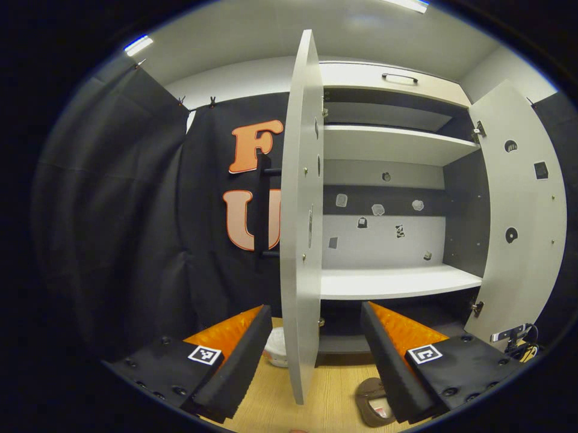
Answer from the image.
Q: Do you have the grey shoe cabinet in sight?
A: Yes.
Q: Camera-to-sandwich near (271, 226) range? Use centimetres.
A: I can't tell, because I don't see any sandwich.
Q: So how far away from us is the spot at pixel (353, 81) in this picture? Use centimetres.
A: Approximately 41.9 cm.
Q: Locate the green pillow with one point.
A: I don't see a green pillow.
